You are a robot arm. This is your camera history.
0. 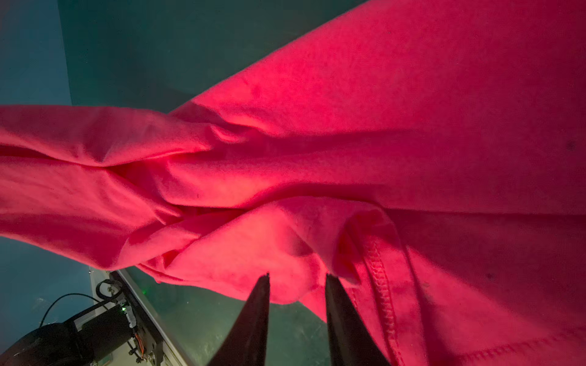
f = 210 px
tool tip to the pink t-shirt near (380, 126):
87 mm
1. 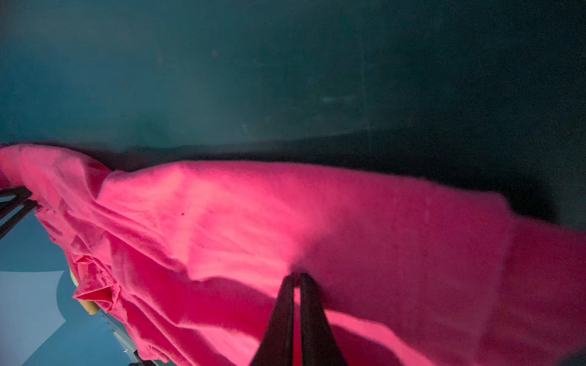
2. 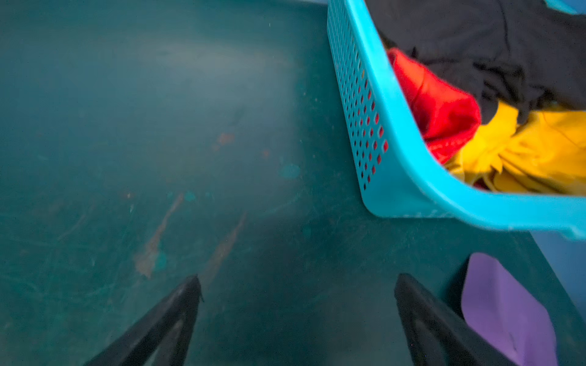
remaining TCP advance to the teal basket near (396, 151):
20 mm
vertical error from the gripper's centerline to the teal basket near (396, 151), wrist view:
up: 56 mm
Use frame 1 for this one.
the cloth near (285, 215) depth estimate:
83 mm
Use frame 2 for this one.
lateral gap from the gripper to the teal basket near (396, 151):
right: 46 mm
